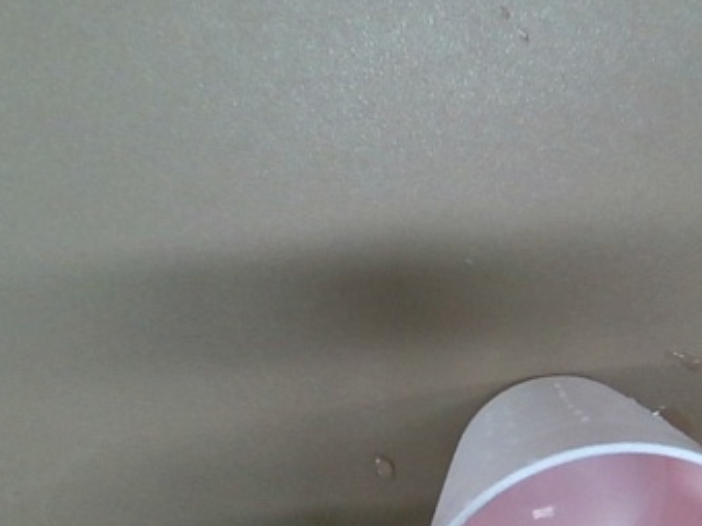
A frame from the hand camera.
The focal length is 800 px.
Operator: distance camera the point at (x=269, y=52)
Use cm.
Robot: roughly 20.6 cm
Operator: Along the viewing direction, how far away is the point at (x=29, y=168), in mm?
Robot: roughly 215 mm
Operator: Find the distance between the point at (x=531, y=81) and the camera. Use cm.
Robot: roughly 20.0 cm
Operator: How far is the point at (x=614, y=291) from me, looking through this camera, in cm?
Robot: roughly 20.5 cm
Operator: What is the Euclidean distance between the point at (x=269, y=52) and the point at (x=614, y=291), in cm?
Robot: roughly 10.6 cm
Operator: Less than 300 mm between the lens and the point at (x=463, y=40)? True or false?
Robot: true
